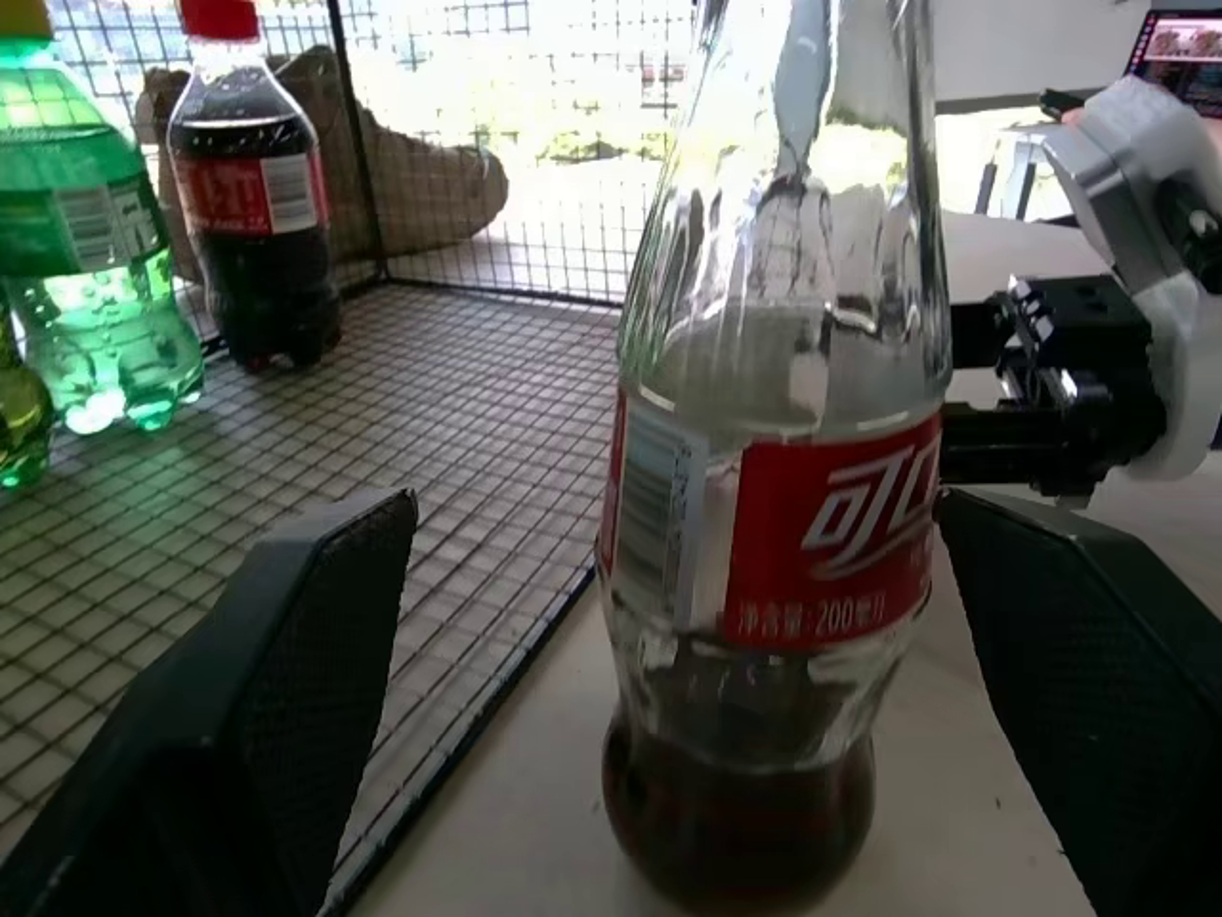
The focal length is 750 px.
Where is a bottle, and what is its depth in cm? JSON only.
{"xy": [766, 533], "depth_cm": 10.6}
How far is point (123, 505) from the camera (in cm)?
26.4
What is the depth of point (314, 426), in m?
0.32
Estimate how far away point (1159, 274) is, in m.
0.19
